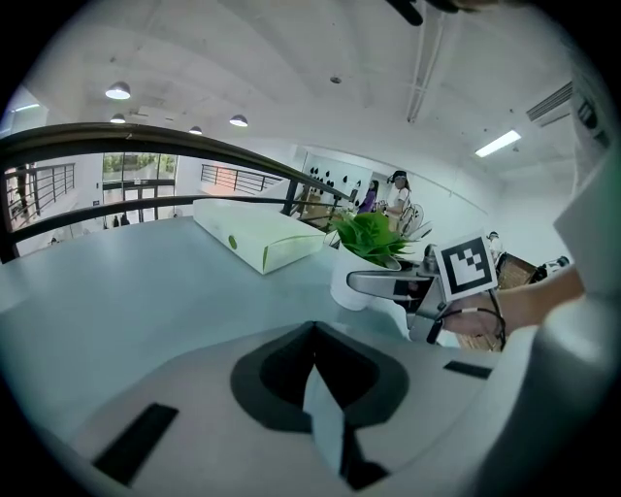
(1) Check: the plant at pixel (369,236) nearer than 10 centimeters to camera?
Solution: no
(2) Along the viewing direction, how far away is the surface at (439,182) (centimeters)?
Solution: roughly 266.7 centimeters
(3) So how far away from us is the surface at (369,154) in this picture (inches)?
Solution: roughly 126.7 inches
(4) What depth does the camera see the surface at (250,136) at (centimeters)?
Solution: roughly 433.1 centimeters
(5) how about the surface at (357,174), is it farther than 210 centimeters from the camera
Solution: yes
